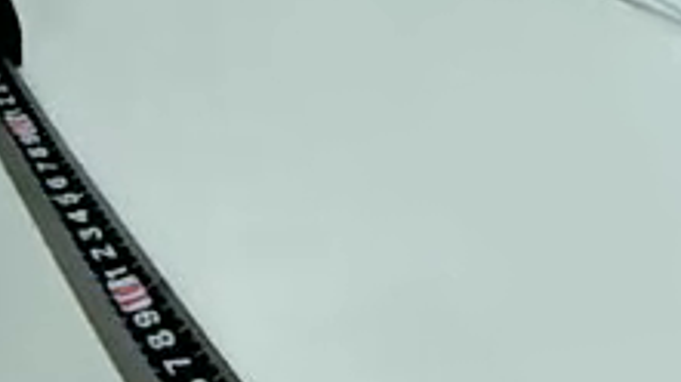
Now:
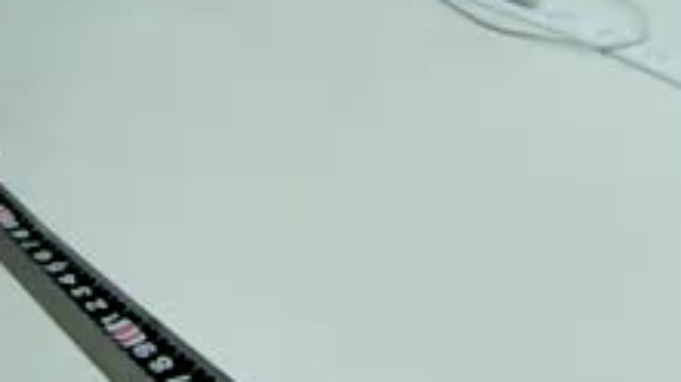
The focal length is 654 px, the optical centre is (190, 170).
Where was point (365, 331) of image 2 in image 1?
[405, 335]
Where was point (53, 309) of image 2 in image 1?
[57, 250]
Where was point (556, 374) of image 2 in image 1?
out of view
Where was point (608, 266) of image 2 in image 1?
out of view
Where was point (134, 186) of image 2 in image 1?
[177, 111]
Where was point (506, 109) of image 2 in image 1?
[611, 90]
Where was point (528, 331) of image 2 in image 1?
[587, 369]
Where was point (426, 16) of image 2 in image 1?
out of view
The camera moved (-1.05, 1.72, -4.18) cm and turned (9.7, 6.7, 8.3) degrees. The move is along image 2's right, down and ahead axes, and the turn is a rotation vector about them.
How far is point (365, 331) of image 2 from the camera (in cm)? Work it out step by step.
Same point in image 1: (405, 335)
Lens distortion: too large to triangulate
Depth by eye ≈ 23.9 cm
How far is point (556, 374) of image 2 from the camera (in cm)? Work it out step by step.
Same point in image 1: out of view, so can't triangulate
Depth by eye ≈ 21.4 cm
